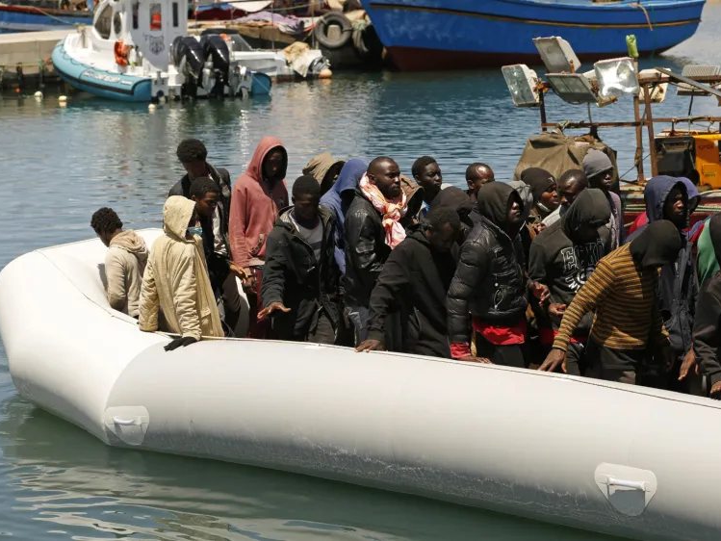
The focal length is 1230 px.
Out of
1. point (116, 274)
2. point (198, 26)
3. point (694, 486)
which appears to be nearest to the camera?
point (694, 486)

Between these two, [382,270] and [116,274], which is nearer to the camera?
[382,270]

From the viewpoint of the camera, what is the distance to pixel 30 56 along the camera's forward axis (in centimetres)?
3636

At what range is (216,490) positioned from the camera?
7551mm

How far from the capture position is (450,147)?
75.0 ft

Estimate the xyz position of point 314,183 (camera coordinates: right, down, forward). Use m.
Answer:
(-0.28, -0.53, 7.45)

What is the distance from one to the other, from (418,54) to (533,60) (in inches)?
144

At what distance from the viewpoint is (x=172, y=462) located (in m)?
7.88

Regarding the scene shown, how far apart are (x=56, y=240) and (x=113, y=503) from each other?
867cm

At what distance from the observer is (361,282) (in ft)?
24.1

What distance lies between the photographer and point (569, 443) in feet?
20.1

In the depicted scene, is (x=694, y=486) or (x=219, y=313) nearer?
(x=694, y=486)

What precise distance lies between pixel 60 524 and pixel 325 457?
163 cm

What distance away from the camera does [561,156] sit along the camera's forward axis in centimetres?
1079

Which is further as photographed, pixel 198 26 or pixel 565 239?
pixel 198 26

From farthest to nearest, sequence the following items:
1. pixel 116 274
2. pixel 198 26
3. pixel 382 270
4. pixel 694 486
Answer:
pixel 198 26 > pixel 116 274 > pixel 382 270 > pixel 694 486

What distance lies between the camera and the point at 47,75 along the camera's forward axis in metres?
35.7

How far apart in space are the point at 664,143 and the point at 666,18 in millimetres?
30633

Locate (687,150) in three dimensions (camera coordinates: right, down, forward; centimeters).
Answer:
(311, -114, 1158)

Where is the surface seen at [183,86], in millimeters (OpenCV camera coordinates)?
(-4579, -4769, 31974)

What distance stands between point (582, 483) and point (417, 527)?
116 cm

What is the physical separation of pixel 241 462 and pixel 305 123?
20.4 metres

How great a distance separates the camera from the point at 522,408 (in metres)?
6.30
